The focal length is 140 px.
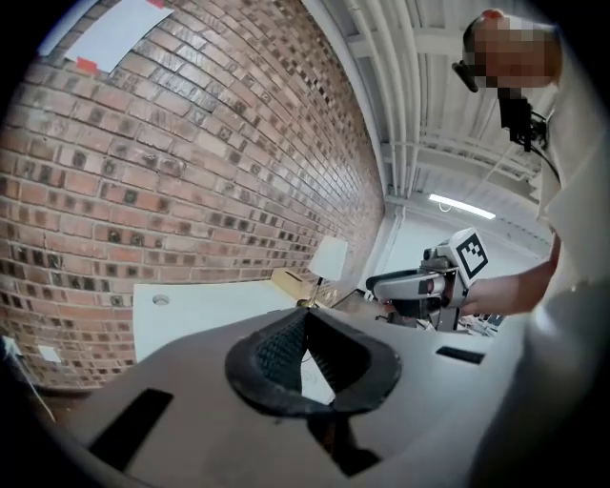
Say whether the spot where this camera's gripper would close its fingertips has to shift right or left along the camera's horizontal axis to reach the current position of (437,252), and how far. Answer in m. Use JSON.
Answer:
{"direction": "right", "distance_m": 0.218}

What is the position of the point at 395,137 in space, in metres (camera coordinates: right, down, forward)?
(1.071, -1.215, 1.342)

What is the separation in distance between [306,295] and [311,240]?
436 mm

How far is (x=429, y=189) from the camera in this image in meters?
2.493

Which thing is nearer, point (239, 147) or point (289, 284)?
point (239, 147)

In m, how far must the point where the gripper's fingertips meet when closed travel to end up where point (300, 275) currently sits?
1.055

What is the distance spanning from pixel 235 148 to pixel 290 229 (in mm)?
518

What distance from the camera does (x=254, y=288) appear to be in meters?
0.681

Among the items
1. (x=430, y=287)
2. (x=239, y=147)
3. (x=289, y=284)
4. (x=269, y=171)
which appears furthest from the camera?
(x=289, y=284)

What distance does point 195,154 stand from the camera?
0.362 metres

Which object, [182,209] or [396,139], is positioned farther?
[396,139]

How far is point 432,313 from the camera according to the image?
0.557 ft

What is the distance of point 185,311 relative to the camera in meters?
0.348

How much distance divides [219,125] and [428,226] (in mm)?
3950

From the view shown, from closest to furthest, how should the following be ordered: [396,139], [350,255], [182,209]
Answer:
[182,209] → [396,139] → [350,255]

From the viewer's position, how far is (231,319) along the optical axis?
0.414 m

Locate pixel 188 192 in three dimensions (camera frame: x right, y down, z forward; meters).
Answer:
(-0.388, -0.157, 0.387)

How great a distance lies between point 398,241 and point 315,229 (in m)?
2.912

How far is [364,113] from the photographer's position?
1078 millimetres

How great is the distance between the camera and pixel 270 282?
0.817 m

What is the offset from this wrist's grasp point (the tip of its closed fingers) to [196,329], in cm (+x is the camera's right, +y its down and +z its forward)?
(-31.5, 20.2, 20.1)

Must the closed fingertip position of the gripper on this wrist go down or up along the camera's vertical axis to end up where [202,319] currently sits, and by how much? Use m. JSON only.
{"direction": "down", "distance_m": 0.196}

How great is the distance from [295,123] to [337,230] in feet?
3.320

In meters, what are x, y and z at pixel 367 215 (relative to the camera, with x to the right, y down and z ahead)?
(0.970, -0.367, 2.132)

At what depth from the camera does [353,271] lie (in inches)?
101.08

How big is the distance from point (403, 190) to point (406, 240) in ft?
4.063
